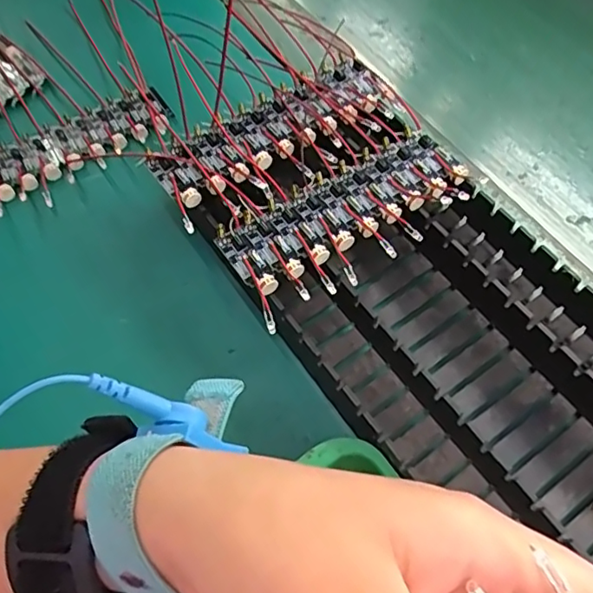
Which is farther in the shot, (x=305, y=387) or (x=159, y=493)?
(x=305, y=387)

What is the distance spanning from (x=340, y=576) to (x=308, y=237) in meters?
0.19

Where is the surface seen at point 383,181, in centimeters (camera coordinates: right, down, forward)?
(4.8, -6.3, 31.1)

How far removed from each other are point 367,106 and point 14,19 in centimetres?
31.4

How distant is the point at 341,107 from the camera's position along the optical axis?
0.34 m

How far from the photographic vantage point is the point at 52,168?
363 mm

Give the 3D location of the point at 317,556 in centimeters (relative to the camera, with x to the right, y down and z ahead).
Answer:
(0.5, 5.9, 12.7)

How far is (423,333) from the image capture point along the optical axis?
0.993 ft

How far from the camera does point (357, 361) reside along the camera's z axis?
11.68 inches

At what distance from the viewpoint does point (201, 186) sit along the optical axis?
0.31m

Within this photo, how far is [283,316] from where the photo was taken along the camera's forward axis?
279mm

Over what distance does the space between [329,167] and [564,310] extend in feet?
0.50

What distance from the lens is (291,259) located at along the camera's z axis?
284mm

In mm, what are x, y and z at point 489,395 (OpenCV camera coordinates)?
(98, 50, 286)

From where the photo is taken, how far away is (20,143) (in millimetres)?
375

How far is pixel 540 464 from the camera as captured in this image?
0.883 feet

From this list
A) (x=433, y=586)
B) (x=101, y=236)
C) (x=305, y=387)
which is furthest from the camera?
(x=101, y=236)

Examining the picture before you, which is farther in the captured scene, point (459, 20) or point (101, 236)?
point (459, 20)

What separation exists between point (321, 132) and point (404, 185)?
0.194ft

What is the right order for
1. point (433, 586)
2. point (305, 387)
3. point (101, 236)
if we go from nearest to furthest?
point (433, 586), point (305, 387), point (101, 236)

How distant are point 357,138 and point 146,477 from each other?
0.23m

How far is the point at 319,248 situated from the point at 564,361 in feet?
0.43

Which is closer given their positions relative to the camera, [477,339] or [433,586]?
[433,586]
